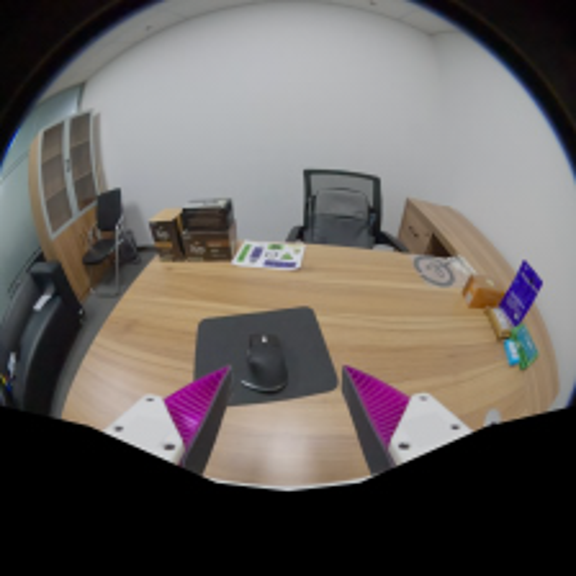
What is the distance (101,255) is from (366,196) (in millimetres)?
1983

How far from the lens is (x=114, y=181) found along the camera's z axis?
5.236ft

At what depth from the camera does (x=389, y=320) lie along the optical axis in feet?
1.577

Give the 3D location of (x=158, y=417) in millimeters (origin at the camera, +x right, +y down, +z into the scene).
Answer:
(-60, 61, 77)

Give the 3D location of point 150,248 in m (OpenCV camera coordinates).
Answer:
(-1.505, -0.424, 2.099)

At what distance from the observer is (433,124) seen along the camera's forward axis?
110.0 centimetres

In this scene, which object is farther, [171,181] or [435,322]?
[171,181]

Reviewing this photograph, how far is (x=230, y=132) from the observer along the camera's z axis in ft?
4.531

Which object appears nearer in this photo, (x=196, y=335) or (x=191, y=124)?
(x=196, y=335)

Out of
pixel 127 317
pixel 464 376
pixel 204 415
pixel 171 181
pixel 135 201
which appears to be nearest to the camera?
pixel 204 415

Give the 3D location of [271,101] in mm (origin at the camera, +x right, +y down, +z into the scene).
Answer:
(-124, -1347, 1207)

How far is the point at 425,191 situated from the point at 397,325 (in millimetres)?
1621

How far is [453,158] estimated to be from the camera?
119.9 centimetres

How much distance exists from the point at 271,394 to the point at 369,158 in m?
1.700

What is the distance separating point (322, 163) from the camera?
150.3cm

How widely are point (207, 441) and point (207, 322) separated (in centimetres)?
40.2

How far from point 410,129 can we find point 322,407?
1862 mm

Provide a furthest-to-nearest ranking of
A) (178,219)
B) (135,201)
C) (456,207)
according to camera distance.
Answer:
(135,201) > (456,207) > (178,219)

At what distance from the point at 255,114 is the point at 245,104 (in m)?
0.127

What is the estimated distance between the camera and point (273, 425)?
308 millimetres

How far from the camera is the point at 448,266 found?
25.65 inches

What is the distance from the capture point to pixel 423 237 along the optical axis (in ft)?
3.506

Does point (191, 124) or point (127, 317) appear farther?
point (191, 124)
